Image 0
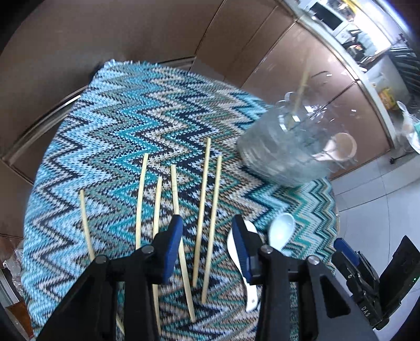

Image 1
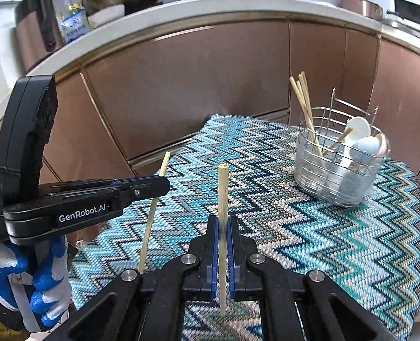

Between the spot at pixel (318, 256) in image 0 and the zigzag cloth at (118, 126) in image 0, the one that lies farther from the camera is the spot at pixel (318, 256) in image 0.
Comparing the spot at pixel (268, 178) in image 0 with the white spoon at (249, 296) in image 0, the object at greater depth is the spot at pixel (268, 178) in image 0.
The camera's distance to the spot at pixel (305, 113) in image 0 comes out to 0.143 m.
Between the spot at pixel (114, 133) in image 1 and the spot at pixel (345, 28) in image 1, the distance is 0.865 m.
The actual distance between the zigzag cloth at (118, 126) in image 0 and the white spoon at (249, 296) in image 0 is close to 0.281 m.
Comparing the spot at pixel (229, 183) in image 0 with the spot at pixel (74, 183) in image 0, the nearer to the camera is the spot at pixel (74, 183) in image 0.
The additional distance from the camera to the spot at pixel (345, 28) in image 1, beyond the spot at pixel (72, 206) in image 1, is 0.336 m.
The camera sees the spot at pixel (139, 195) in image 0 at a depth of 0.165 m.
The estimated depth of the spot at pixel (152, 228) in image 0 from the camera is 0.160 m.
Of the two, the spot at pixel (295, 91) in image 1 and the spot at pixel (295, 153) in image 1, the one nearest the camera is the spot at pixel (295, 91) in image 1.
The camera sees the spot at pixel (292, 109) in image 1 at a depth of 0.621 m.
